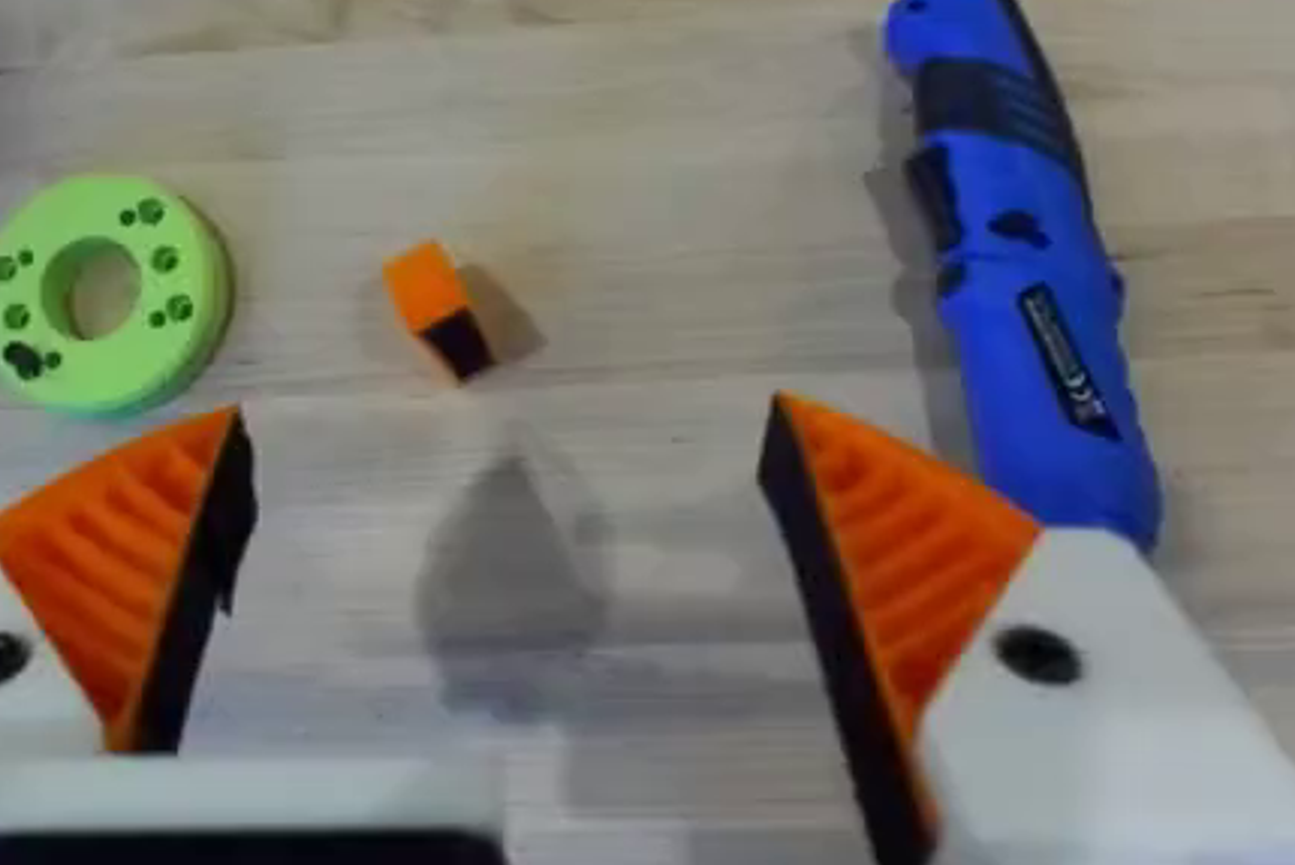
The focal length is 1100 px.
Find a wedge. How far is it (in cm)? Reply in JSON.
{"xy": [441, 305], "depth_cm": 31.2}
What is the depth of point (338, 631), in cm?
38.3
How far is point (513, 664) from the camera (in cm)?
37.5
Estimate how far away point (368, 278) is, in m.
0.406
